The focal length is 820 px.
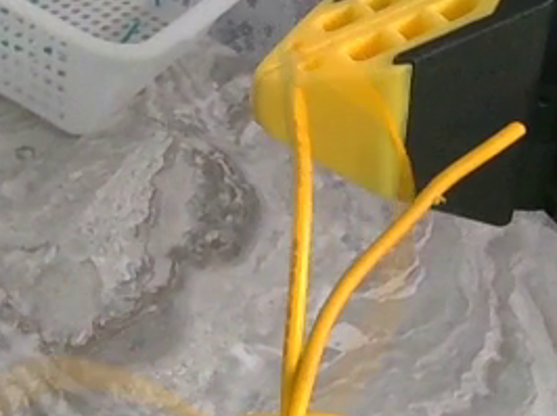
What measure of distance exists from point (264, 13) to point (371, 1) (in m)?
0.562

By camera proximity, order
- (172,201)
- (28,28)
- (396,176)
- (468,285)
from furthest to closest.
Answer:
(468,285) → (172,201) → (28,28) → (396,176)

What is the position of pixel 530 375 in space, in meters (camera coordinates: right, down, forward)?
(0.165, 0.109, 0.546)

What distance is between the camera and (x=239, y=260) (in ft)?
1.733

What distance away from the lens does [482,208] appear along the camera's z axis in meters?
0.205

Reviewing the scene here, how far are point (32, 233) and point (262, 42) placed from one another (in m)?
0.357

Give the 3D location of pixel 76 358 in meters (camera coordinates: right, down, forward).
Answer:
(-0.106, 0.079, 0.437)

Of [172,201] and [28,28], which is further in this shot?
[172,201]

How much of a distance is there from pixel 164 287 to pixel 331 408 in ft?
0.392

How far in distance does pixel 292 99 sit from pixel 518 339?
0.424 metres

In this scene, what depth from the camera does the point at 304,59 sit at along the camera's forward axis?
0.640 ft

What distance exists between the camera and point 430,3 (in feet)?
0.642

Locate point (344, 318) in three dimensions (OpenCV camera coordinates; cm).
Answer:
(4.1, 6.9, 52.3)

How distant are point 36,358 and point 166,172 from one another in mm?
176

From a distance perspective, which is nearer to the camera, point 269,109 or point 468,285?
point 269,109

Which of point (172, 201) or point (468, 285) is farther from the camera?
point (468, 285)

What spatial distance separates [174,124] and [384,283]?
0.622 feet

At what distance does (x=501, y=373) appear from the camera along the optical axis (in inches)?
21.19

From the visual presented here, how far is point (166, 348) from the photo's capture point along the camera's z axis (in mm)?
461

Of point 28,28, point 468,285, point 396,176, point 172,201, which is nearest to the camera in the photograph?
point 396,176

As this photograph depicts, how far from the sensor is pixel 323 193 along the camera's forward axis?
1.984 feet

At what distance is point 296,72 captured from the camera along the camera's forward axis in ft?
0.629

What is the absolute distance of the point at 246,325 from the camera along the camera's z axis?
19.40 inches
